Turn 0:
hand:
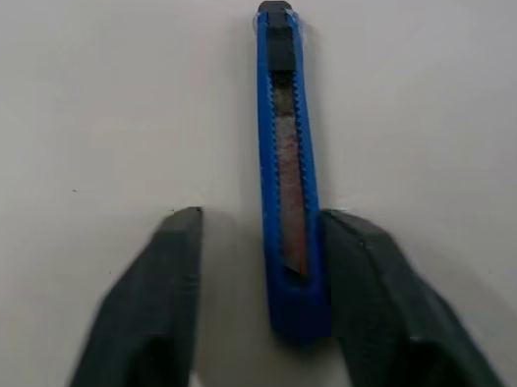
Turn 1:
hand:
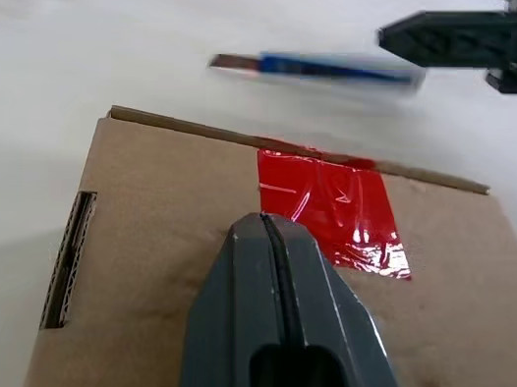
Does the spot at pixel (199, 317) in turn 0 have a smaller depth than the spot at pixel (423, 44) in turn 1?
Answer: Yes
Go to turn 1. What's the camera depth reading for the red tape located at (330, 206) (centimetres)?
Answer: 11.8 cm
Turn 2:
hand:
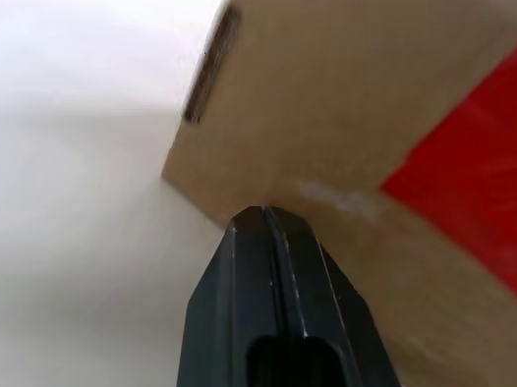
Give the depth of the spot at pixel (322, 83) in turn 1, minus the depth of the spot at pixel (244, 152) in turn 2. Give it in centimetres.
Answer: 14.7 cm
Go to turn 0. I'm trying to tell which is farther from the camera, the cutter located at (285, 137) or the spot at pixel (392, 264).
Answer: The cutter located at (285, 137)
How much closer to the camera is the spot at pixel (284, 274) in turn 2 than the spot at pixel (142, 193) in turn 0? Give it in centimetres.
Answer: 3.4 cm
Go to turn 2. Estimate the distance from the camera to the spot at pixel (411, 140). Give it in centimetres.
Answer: 7.2 cm
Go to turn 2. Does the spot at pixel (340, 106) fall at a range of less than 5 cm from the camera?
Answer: No
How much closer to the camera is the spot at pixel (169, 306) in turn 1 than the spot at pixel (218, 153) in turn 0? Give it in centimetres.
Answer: 2.3 cm
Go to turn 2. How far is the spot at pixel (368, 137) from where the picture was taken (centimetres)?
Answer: 7.7 cm
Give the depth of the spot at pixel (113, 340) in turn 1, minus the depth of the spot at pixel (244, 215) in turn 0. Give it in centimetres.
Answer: -2.3 cm
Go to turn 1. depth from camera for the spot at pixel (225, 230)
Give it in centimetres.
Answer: 10.2 cm
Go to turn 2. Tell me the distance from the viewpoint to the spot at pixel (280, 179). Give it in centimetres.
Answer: 9.1 cm
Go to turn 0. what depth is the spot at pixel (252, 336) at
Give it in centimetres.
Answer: 8.8 cm
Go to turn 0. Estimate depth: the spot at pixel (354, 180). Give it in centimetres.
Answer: 10.1 cm
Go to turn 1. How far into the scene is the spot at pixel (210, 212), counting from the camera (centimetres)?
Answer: 10.4 cm
